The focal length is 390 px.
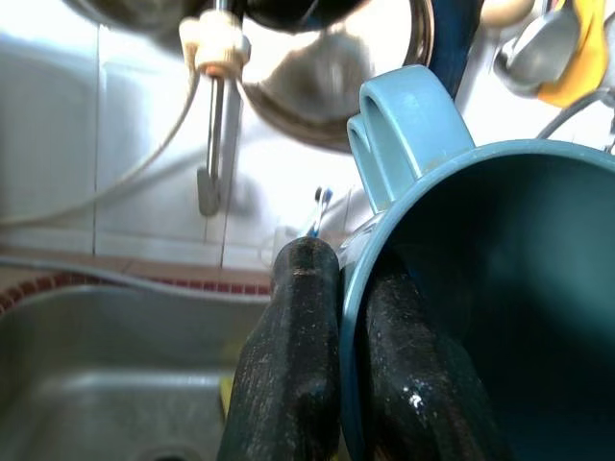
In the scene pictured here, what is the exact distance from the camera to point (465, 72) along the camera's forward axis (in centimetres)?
59.5

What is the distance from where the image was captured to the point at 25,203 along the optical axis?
54.0 centimetres

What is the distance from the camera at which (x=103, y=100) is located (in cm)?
52.6

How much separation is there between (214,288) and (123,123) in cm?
26.2

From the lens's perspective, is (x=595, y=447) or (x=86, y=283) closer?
(x=595, y=447)

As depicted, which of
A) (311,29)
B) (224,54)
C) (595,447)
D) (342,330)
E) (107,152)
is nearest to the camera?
(342,330)

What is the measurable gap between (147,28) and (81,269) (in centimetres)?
31.4

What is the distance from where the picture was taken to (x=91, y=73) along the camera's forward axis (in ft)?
1.692

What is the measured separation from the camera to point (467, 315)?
128mm

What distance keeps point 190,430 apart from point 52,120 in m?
0.450

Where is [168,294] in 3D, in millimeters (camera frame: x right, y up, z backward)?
(-189, -90, -525)

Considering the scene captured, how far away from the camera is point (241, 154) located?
22.61 inches

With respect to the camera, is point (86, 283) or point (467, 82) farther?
point (467, 82)

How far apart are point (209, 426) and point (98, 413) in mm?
139

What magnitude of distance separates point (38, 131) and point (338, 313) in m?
0.605

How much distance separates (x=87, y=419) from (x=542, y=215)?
0.561m

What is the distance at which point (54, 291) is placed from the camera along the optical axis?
1.579 ft

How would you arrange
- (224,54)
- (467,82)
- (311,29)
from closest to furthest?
(224,54), (311,29), (467,82)

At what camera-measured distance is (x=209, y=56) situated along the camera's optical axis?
0.351 meters

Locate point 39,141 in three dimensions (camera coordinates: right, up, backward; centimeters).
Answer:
(-36.4, 11.7, -52.5)

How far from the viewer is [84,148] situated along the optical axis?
21.12 inches

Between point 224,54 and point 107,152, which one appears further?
point 107,152

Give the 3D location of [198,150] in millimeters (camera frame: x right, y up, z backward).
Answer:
(-159, 113, -562)
